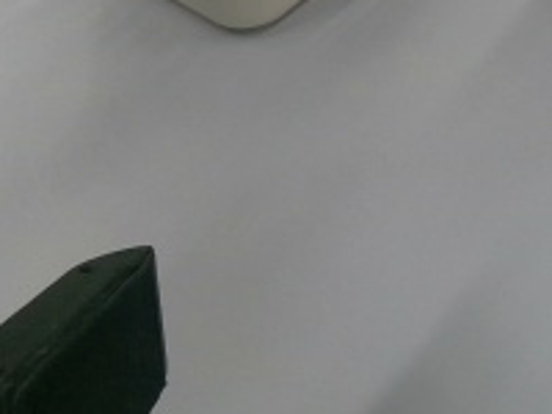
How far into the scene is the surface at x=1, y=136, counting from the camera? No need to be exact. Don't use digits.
twenty-six centimetres
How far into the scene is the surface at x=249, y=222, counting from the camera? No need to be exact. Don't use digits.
twenty centimetres
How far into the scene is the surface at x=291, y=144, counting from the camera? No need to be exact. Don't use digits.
twenty-two centimetres
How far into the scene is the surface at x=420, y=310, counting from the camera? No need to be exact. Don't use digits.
seventeen centimetres
